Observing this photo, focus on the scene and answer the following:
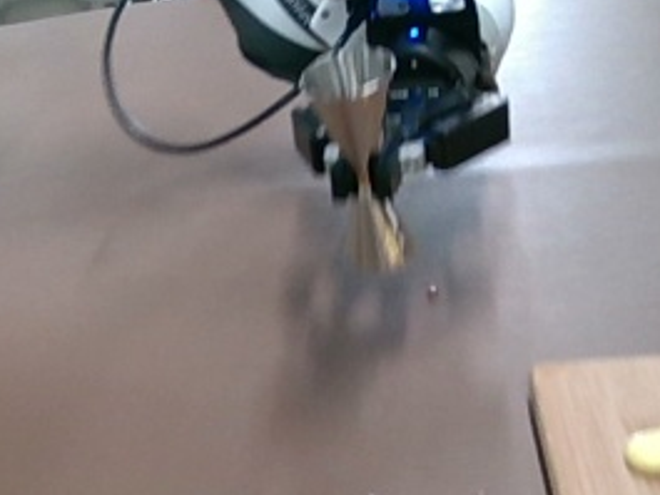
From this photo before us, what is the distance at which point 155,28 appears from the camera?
4.501 ft

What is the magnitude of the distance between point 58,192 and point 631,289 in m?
0.507

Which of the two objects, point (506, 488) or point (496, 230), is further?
point (496, 230)

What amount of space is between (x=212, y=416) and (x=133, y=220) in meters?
0.298

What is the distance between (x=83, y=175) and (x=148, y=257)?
210 mm

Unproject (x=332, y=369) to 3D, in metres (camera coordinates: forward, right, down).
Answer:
(0.570, 0.000, 0.072)

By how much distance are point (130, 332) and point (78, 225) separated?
20.0cm

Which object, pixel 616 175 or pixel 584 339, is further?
pixel 616 175

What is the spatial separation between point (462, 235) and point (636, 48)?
0.399 meters

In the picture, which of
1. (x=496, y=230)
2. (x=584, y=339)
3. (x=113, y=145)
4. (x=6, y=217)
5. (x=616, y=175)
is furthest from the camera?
(x=113, y=145)

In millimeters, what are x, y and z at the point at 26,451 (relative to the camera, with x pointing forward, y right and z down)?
(529, -174, 117)

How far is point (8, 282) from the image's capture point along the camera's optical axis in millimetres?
721

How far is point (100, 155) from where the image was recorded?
0.942 m

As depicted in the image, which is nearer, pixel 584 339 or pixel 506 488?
pixel 506 488

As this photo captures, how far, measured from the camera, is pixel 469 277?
646mm

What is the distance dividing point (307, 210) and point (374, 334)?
19.3 centimetres

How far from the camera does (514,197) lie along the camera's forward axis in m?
0.742

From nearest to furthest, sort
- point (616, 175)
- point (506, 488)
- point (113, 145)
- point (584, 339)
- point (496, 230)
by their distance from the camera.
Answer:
point (506, 488) → point (584, 339) → point (496, 230) → point (616, 175) → point (113, 145)

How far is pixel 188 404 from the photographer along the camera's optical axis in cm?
55.4

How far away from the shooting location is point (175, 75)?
115.2 centimetres

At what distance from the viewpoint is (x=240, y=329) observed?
0.621 metres

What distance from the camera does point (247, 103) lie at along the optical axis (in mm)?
1018

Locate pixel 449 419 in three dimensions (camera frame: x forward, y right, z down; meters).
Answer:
(0.518, 0.061, 0.091)
